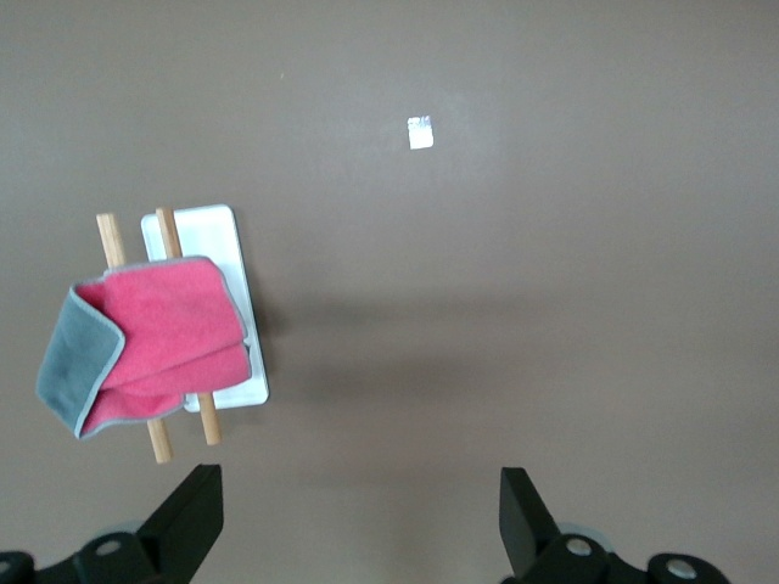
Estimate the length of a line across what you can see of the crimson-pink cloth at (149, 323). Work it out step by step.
True span ≈ 14.1 cm
Endpoints: (136, 265), (170, 410)
Span in pixels = √((170 − 136)² + (410 − 265)²) = 149 px
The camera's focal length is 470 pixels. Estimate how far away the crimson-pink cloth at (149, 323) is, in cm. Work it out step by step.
Depth = focal length × true span / span in pixels = 470 × 14.1 / 149 = 44.5 cm
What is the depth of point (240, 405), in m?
0.580
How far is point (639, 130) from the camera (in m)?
0.515
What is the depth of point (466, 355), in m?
0.568
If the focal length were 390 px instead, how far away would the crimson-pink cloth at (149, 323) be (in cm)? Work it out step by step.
Depth = focal length × true span / span in pixels = 390 × 14.1 / 149 = 36.9 cm
